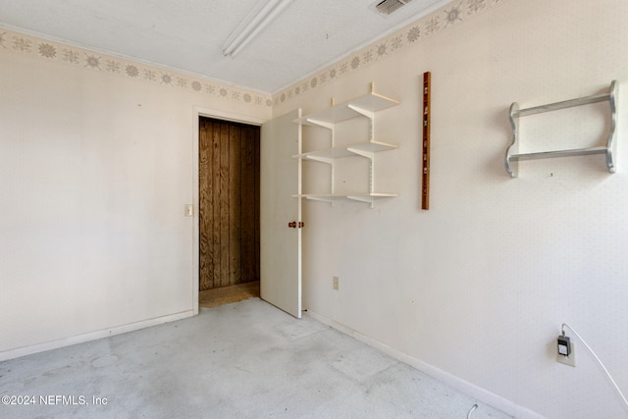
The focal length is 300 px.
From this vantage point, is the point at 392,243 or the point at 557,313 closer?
the point at 557,313

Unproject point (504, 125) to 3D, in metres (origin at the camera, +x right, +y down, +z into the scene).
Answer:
(1.04, -0.46, 1.66)

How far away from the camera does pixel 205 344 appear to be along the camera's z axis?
2.45 m

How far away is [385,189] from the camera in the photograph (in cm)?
230

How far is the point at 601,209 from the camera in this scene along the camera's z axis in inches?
54.0

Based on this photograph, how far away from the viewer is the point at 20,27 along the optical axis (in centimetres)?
220

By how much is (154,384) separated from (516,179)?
2.46 metres

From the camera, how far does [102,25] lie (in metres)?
2.16

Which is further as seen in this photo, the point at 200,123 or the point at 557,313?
the point at 200,123

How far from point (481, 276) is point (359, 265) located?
0.97 metres

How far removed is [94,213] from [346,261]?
2161 millimetres

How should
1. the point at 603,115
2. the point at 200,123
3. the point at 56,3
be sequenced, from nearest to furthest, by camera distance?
the point at 603,115 → the point at 56,3 → the point at 200,123

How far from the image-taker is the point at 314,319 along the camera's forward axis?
2.98 metres

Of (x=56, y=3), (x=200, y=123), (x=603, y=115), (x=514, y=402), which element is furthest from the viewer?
(x=200, y=123)

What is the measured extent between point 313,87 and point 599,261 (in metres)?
2.49

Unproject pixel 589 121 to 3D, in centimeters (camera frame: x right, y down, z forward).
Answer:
(126, -41, 140)

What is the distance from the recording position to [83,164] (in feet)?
8.14

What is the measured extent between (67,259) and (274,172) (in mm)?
1956

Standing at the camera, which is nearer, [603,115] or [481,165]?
[603,115]

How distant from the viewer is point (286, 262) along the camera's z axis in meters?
3.14

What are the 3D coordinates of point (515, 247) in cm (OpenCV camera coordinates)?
(108, 21, 163)

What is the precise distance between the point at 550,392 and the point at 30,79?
3.87 metres

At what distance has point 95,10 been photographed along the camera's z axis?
1987mm
